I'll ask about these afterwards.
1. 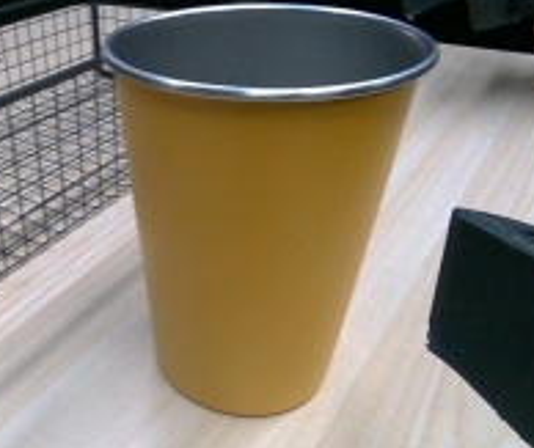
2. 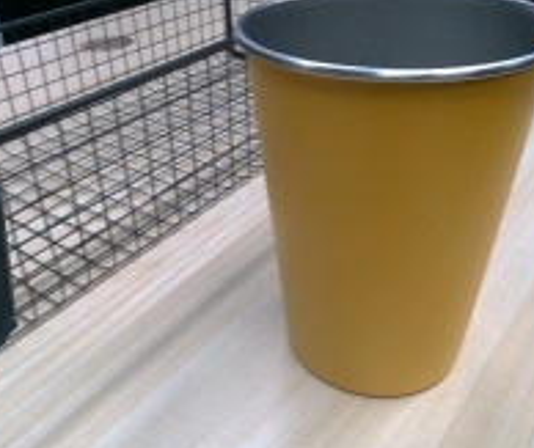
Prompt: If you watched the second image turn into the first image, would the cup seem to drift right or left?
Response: left

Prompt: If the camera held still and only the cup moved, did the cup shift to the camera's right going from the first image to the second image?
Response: yes

